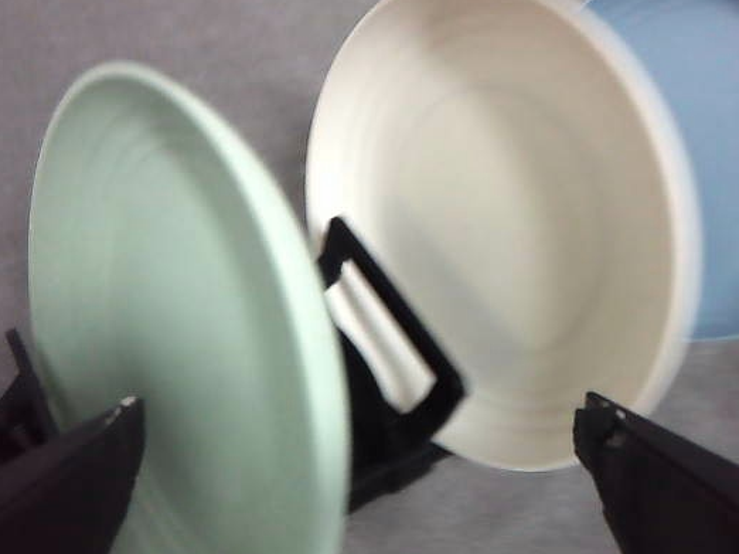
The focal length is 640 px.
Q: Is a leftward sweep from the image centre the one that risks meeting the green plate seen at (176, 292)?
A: Yes.
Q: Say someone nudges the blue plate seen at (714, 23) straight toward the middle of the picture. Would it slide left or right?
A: Left.
